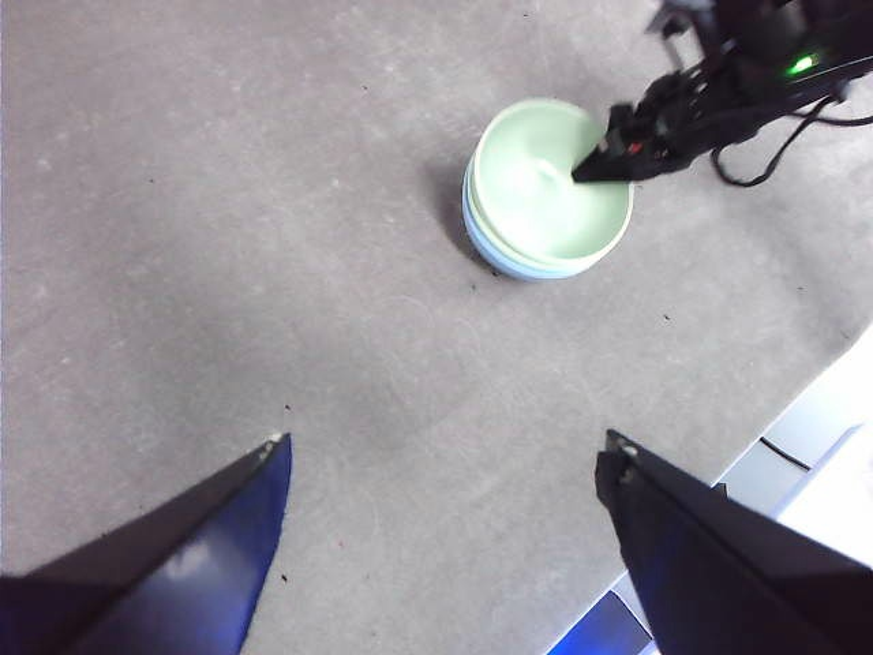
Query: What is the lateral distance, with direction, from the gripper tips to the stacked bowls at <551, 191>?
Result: 3.7 in right
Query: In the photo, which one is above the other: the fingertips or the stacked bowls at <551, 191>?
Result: the stacked bowls at <551, 191>
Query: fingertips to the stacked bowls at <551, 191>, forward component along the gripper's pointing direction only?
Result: 17.3 in
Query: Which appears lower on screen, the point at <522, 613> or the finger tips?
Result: the point at <522, 613>
